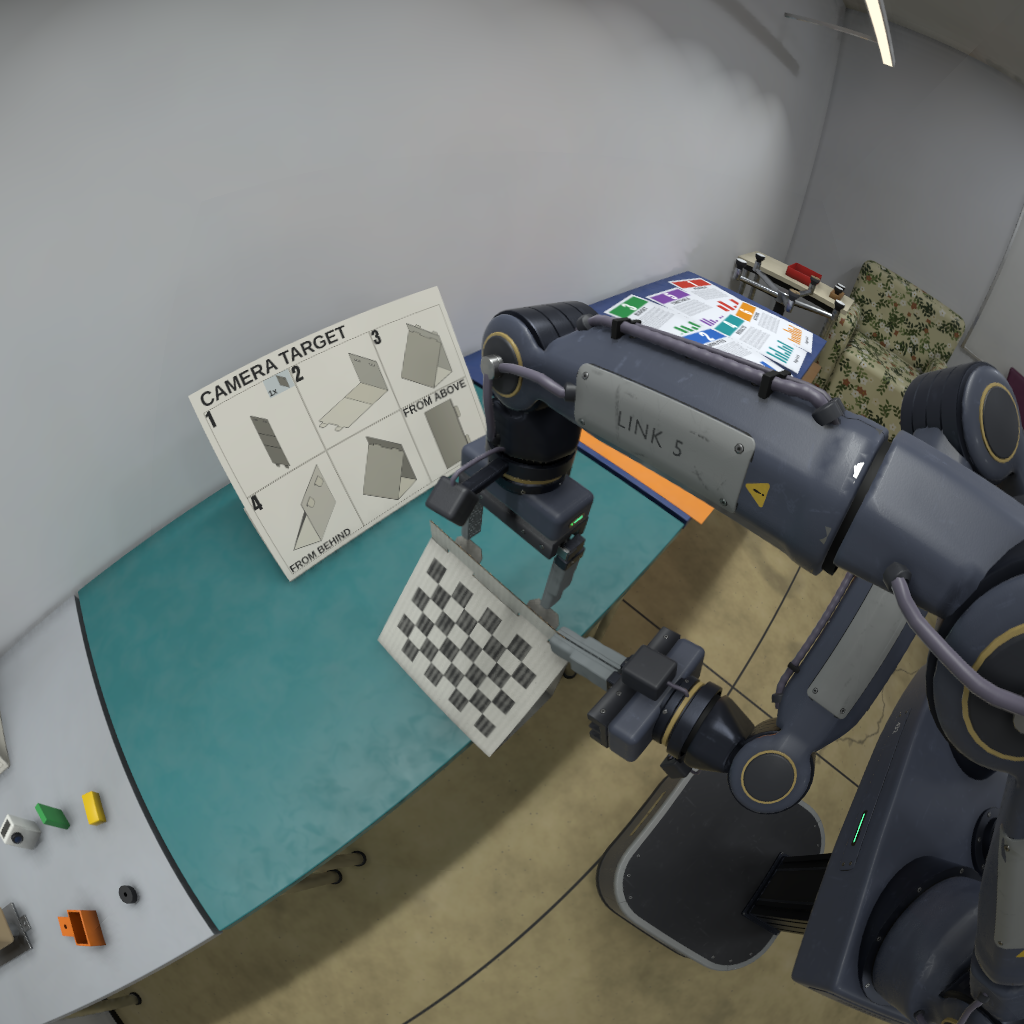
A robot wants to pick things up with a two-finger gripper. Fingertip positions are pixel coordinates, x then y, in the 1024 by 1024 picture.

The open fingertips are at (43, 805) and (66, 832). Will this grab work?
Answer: Yes

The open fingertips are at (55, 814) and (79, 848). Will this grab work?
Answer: No

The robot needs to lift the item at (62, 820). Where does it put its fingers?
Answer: [[44, 801], [65, 835]]

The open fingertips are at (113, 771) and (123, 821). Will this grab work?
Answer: No

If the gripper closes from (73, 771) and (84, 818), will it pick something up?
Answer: No

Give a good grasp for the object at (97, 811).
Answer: [[92, 784], [103, 833]]

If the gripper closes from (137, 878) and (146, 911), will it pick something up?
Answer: No

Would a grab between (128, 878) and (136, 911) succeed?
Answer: Yes

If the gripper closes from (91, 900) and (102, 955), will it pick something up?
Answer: Yes

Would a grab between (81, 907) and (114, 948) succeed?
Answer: No

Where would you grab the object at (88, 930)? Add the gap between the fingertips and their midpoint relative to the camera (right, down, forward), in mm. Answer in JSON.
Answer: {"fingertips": [[91, 902], [104, 953]], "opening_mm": 77, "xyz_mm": [-539, 541, 230]}

